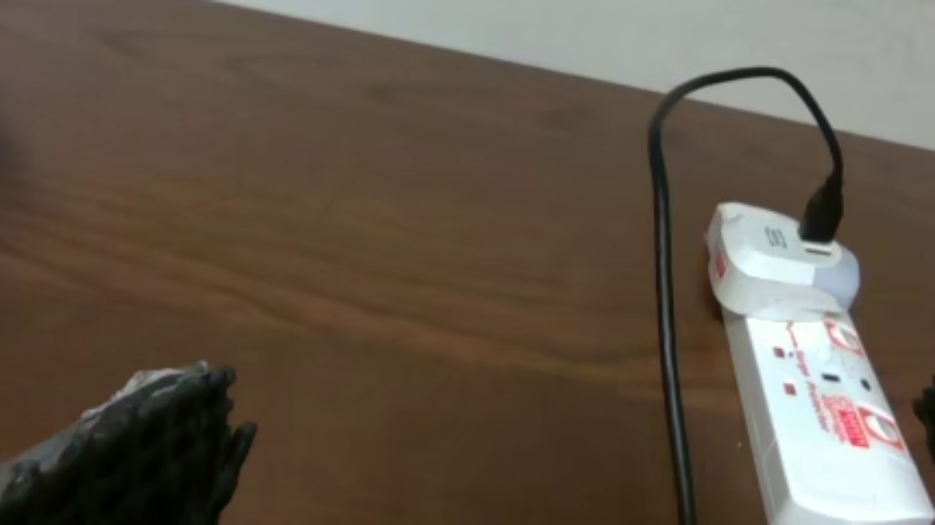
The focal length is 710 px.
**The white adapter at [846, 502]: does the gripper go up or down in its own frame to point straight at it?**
Down.

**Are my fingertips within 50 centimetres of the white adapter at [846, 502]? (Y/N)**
Y.

